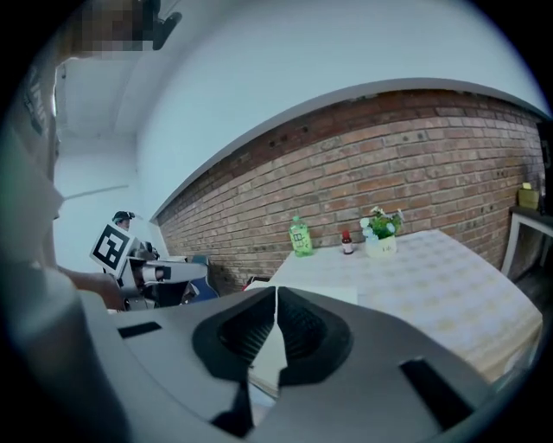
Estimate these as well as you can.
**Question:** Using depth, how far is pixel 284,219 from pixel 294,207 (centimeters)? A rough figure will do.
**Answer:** They're about 9cm apart.

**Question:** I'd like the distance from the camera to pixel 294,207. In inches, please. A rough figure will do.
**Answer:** I'd estimate 27in.

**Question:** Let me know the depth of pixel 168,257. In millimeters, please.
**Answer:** Approximately 1692mm.

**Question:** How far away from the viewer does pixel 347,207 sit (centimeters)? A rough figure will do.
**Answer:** I'd say 58cm.

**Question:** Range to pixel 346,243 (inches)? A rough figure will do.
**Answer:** Approximately 21in.

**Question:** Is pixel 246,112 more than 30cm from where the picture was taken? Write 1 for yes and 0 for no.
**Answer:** 1

